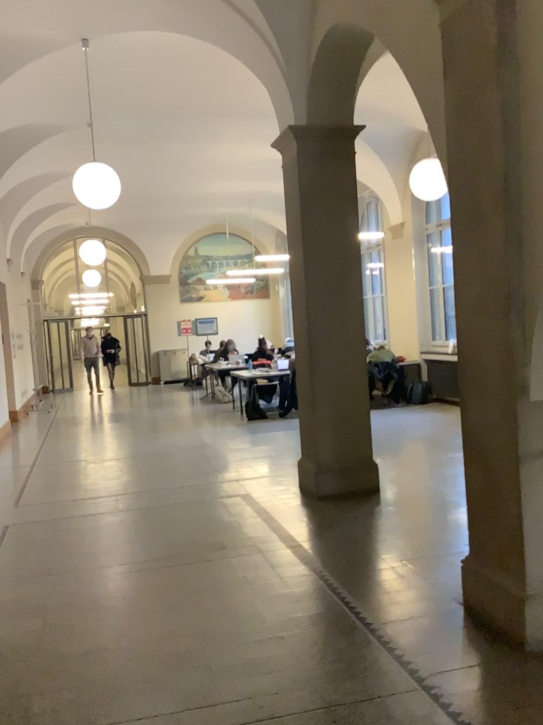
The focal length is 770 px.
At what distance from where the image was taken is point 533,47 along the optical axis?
3.35 metres

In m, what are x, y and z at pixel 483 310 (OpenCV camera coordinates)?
(1.05, -0.26, 3.83)

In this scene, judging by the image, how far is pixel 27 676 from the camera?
364cm

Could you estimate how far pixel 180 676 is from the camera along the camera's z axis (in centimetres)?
354

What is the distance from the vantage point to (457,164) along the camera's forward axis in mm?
3887

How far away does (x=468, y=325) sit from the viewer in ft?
13.2

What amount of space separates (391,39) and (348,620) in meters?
3.40

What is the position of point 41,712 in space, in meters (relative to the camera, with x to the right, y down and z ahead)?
(-0.96, 1.47, 3.29)

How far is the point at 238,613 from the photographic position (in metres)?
4.25

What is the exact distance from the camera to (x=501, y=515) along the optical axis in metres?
3.72

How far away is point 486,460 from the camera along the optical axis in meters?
3.90

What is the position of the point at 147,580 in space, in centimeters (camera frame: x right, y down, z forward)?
(-77, 136, 486)

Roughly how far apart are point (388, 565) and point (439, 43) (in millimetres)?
3047

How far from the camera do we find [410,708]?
10.2 ft
